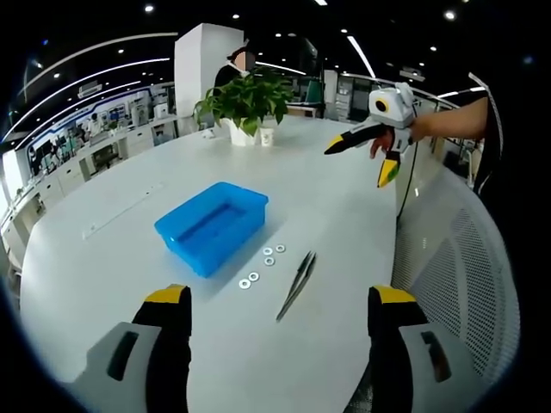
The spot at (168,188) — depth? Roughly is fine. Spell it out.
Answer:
seventeen inches
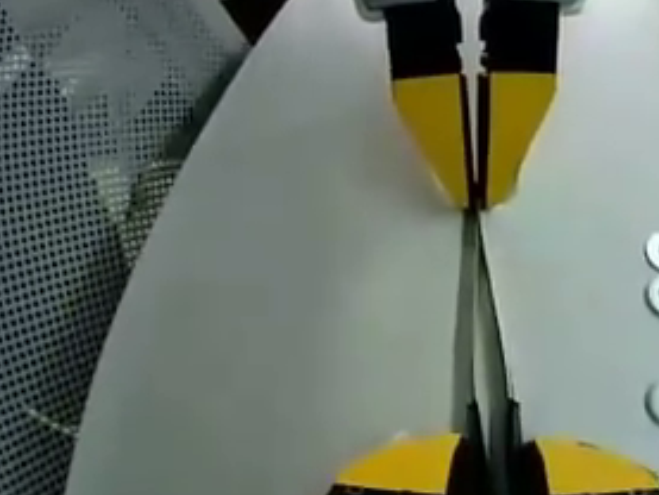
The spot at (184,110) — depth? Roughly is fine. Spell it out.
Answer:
ten inches
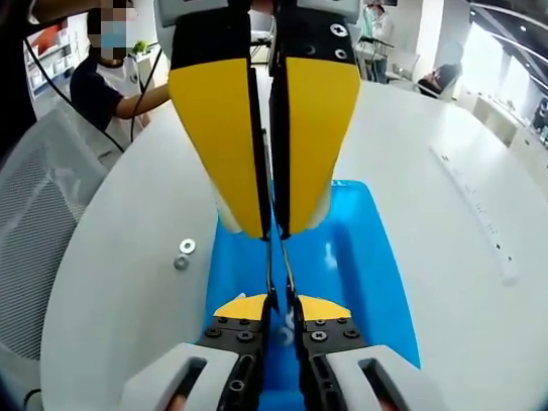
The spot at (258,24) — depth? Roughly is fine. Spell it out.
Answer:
twenty-five inches
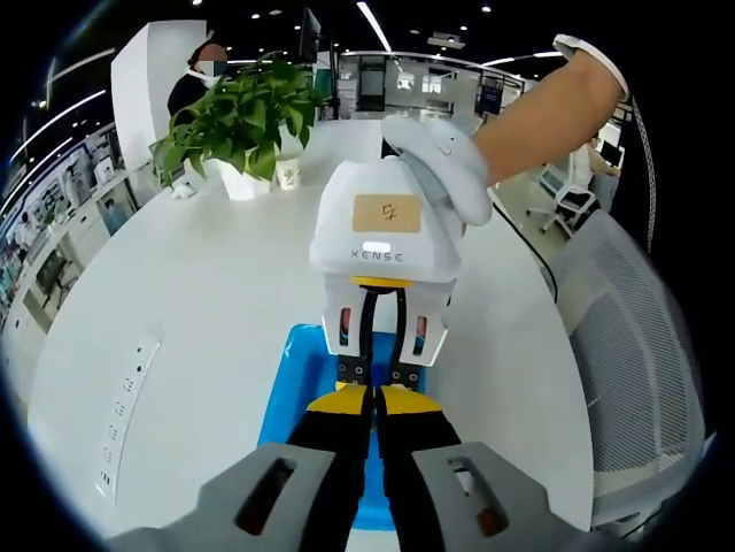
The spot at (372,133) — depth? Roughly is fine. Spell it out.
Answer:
forty inches
